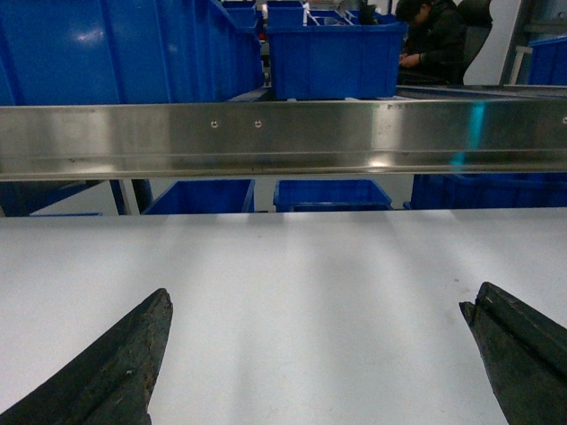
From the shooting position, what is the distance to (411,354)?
337mm

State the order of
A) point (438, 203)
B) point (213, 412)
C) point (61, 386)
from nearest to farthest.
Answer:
1. point (61, 386)
2. point (213, 412)
3. point (438, 203)

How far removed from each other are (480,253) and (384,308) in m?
0.184

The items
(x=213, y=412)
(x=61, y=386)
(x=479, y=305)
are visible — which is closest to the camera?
(x=61, y=386)

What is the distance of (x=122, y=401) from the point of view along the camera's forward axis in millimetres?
76

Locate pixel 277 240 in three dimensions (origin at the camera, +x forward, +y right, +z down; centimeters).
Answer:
(51.1, -0.8, 4.0)

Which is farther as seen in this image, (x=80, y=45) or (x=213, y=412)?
(x=80, y=45)

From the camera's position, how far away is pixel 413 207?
3.534 ft

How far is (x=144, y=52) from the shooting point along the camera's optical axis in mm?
457

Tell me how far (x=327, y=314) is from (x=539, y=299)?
24.1cm

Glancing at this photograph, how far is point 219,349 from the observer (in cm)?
34.8

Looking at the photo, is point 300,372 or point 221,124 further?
point 221,124

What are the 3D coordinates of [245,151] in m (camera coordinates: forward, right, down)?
(0.488, -0.050, -0.081)

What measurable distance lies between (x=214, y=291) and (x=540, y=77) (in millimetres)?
1308

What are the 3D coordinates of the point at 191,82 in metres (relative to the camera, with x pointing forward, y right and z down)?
(0.477, -0.118, -0.167)

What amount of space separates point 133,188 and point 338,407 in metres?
1.153

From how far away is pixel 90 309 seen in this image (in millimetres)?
402

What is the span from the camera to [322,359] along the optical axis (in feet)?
1.096

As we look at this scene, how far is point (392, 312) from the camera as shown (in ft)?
1.269

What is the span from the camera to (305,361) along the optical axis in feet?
1.094

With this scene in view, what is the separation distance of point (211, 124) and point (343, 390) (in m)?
0.342

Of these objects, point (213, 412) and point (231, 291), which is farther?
point (231, 291)

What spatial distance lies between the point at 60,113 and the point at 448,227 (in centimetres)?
54.5
